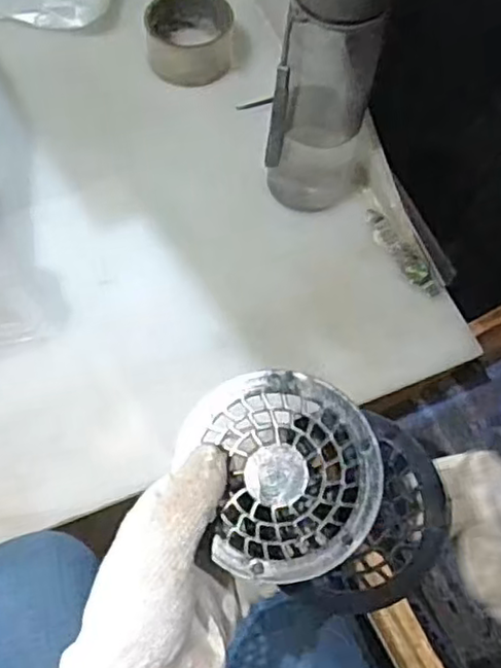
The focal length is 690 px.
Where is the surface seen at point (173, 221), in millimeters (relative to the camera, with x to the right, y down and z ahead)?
(-71, -102, 637)

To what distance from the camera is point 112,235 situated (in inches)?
24.80

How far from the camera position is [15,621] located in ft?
1.357

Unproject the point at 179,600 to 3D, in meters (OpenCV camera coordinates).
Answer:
(-0.031, 0.116, 0.291)

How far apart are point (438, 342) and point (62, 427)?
1.046 feet

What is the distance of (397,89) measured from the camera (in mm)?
772

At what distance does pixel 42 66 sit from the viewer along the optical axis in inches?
28.52

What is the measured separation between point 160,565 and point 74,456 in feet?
0.819

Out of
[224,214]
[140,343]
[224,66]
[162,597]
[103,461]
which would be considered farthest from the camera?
[224,66]

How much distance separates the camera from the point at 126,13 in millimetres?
765

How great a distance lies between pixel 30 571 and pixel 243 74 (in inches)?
20.46

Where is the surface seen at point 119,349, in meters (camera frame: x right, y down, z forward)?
(-0.109, 0.013, 0.566)

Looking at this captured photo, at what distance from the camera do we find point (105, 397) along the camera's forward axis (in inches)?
21.31

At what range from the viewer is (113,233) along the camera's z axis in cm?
63.1

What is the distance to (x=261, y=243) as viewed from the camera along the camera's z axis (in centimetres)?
62.2

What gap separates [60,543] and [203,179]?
14.19 inches

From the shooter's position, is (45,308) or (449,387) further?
(449,387)

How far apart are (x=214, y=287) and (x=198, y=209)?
0.281ft

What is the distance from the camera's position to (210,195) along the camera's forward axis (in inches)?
25.49

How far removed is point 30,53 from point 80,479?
1.539ft

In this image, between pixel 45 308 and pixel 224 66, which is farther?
pixel 224 66

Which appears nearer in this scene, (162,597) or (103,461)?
(162,597)

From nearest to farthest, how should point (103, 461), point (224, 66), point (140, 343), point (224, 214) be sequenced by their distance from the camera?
point (103, 461), point (140, 343), point (224, 214), point (224, 66)
